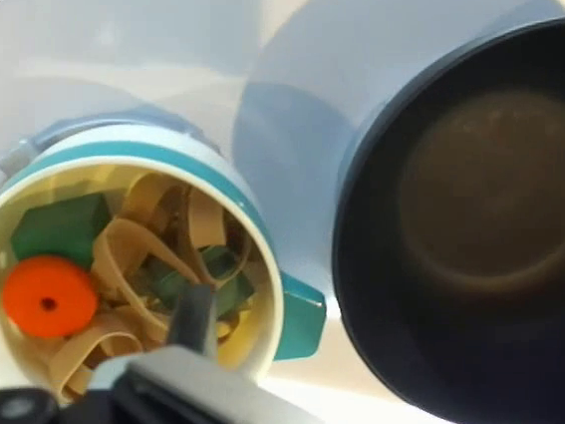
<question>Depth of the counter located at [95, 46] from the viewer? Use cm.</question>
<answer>31.9 cm.</answer>
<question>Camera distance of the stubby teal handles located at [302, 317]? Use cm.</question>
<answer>28.7 cm.</answer>
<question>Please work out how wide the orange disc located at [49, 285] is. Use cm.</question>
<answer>3.8 cm.</answer>
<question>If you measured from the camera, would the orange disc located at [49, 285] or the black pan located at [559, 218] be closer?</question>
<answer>The orange disc.</answer>
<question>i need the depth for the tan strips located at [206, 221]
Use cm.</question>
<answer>27.3 cm.</answer>
